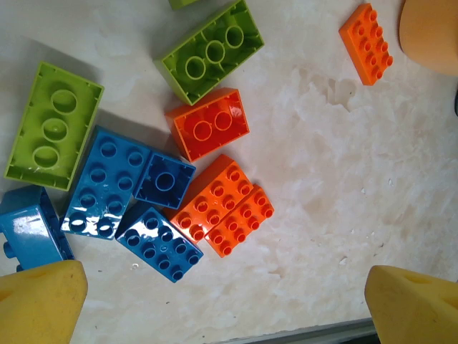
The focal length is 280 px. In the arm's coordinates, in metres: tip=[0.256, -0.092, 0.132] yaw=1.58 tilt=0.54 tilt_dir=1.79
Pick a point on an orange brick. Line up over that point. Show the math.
Orange brick: at (361, 34)
Where the gripper would land: (145, 182)
Offset right in the image ≈ 0.191 m
Offset up in the image ≈ 0.095 m
Image right, in the arm's axes = (cos(yaw), sin(yaw)) = (cos(1.58), sin(1.58)) = (-0.009, 1.000)
Image up, in the arm's axes = (-sin(yaw), cos(yaw)) = (-1.000, -0.009)
Move = offset right × image right + offset up × image up = 0.191 × (-0.009, 1.000) + 0.095 × (-1.000, -0.009) = (-0.097, 0.190) m
New position = tip + move = (0.256, -0.092) + (-0.097, 0.190) = (0.159, 0.098) m
Length of the move = √((-0.097)² + 0.190²) = 0.213 m
Lined up before the move (within 0.02 m)? 0.213 ≥ 0.02, so no
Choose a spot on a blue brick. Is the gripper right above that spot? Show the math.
Blue brick: at (145, 232)
Where the gripper would land: (145, 182)
Offset right in the image ≈ -0.002 m
Offset up in the image ≈ -0.037 m
Image right, in the arm's axes = (cos(yaw), sin(yaw)) = (cos(1.58), sin(1.58)) = (-0.009, 1.000)
Image up, in the arm's axes = (-sin(yaw), cos(yaw)) = (-1.000, -0.009)
Move = offset right × image right + offset up × image up = -0.002 × (-0.009, 1.000) + (-0.037) × (-1.000, -0.009) = (0.037, -0.002) m
New position = tip + move = (0.256, -0.092) + (0.037, -0.002) = (0.293, -0.094) m
Length of the move = √(0.037² + (-0.002)²) = 0.037 m
Lined up (within 0.02 m)? 0.037 ≥ 0.02, so no
